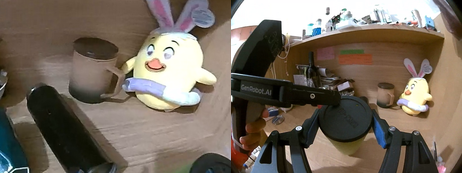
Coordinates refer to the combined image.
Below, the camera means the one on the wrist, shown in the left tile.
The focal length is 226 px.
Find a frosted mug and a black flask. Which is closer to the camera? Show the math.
Frosted mug: pixel (94, 71), depth ≈ 41.3 cm
Black flask: pixel (69, 133), depth ≈ 29.9 cm
Depths: 29.9 < 41.3
Closer: black flask
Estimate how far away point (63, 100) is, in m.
0.361
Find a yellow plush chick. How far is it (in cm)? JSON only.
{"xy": [172, 71], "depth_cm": 44.1}
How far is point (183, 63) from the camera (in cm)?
44.1
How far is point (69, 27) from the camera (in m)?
0.421
